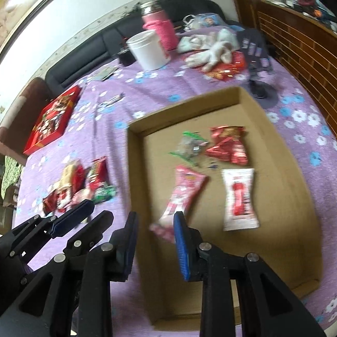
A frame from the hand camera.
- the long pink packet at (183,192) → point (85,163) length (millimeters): 237
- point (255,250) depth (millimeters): 152
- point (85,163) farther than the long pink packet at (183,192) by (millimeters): 122
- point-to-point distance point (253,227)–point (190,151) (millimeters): 127
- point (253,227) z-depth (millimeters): 156
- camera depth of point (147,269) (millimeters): 165
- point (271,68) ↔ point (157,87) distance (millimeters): 249
